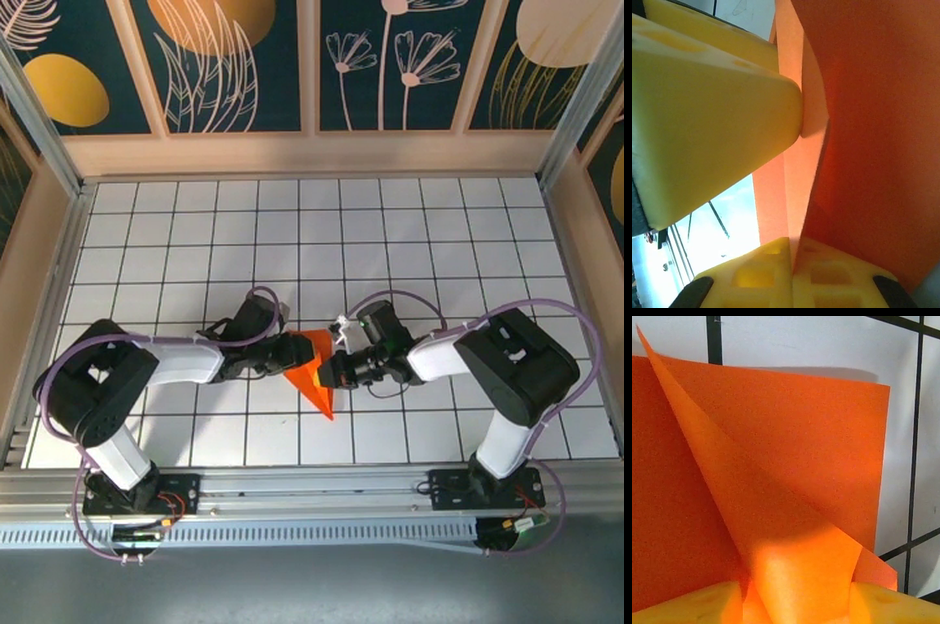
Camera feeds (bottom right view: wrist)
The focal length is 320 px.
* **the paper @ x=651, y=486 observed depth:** 2.9 inches.
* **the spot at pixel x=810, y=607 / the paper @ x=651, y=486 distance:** 2.2 inches.
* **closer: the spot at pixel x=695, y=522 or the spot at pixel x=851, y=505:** The spot at pixel x=695, y=522.
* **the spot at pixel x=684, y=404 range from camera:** 3.0 inches.
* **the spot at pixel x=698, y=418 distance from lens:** 3.0 inches.
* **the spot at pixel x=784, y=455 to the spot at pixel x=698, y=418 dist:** 1.2 inches.
